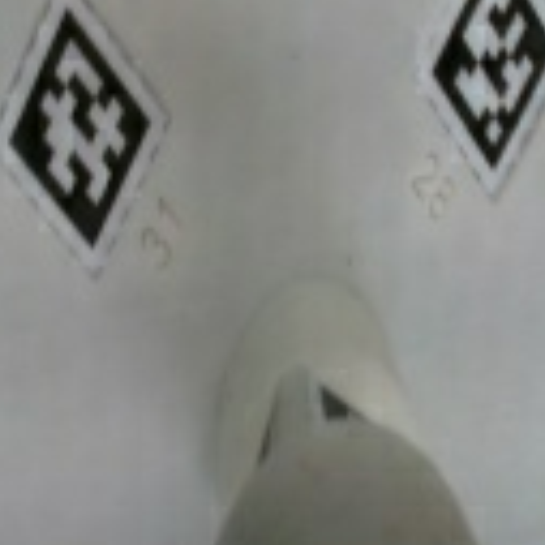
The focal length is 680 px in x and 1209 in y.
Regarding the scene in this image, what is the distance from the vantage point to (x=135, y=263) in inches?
5.98

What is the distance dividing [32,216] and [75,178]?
0.010m

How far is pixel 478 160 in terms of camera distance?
6.05 inches

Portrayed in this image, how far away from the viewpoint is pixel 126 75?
146 millimetres

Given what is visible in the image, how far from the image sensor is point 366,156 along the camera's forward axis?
0.498 ft

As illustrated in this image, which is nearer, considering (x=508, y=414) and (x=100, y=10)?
(x=100, y=10)

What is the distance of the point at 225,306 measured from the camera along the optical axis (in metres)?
0.155

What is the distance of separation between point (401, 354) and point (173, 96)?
62mm

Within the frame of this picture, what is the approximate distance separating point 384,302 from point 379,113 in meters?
0.025

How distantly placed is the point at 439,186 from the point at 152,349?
0.069 meters

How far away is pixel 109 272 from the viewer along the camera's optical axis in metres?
0.152

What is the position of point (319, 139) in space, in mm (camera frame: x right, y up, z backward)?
(10, 17, -150)

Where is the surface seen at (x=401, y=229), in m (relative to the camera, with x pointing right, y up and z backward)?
(0.030, 0.006, -0.155)

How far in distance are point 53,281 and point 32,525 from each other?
0.034 metres

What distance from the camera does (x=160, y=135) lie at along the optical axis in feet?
0.486

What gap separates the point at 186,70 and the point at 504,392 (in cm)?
8.7

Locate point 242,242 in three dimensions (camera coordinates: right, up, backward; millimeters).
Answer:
(-7, 4, -153)

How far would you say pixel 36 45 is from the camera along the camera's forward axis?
14.4 cm

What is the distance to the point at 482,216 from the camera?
6.14 inches
